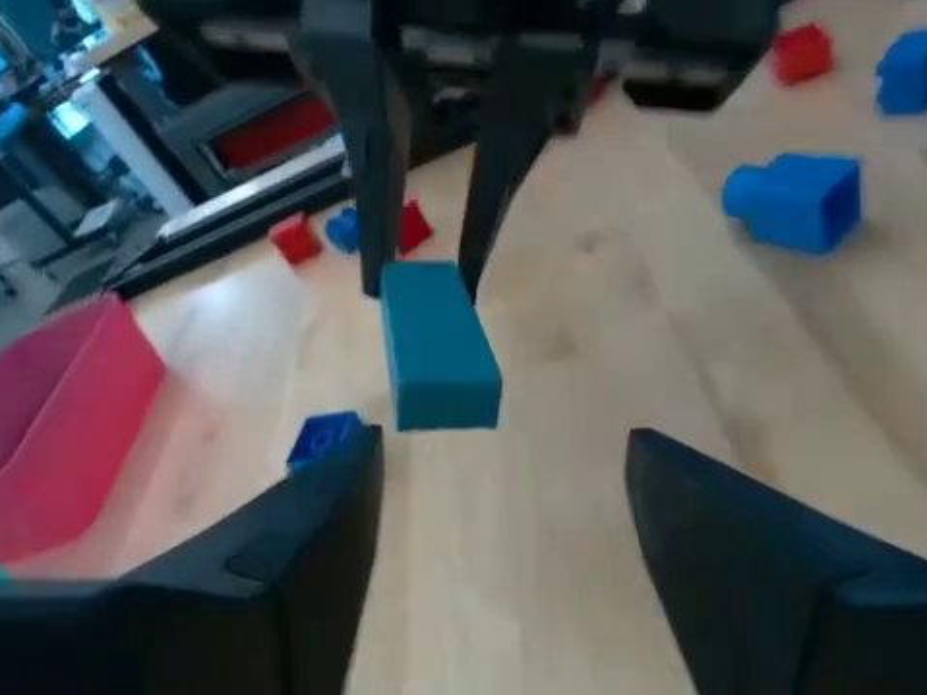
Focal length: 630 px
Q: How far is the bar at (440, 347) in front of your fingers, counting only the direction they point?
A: 4.6 cm.
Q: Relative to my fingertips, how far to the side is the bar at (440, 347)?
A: Left: 1.4 cm.
